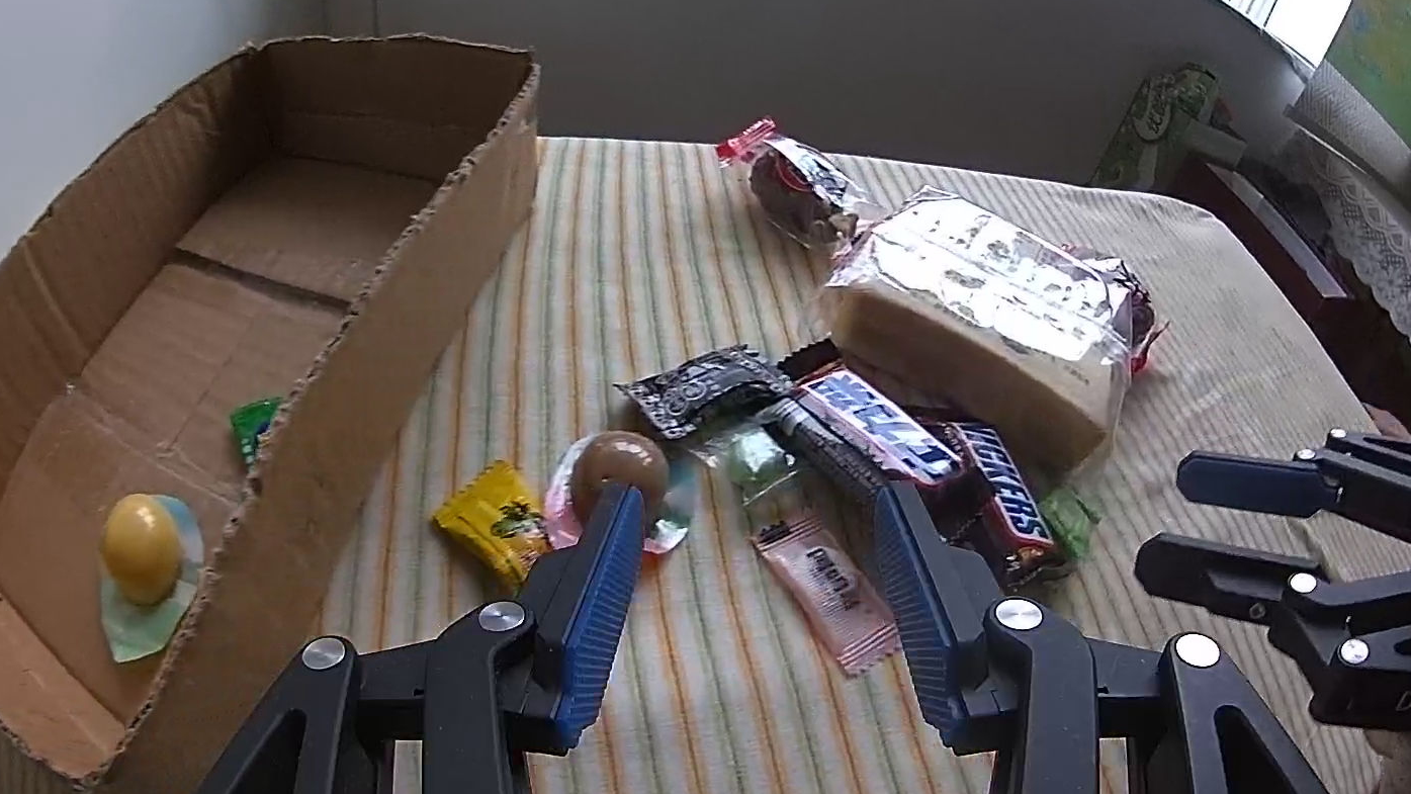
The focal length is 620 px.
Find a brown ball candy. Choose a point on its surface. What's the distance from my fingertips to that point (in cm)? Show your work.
Where the fingertips would meet: pixel (759, 498), depth ≈ 13.1 cm
Brown ball candy: pixel (617, 456), depth ≈ 15.9 cm
Ahead = object depth - fingertip depth = 15.9 - 13.1 = 2.8 cm
Right of the fingertips ≈ -3.8 cm
Down from the fingertips ≈ -0.3 cm
Distance = √(ahead² + right² + down²) = √(2.8² + (-3.8)² + (-0.3)²) = 4.7 cm
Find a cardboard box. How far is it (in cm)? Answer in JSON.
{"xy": [296, 232], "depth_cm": 20.0}
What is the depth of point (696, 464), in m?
0.182
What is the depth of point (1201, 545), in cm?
12.4
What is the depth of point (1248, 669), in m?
0.156
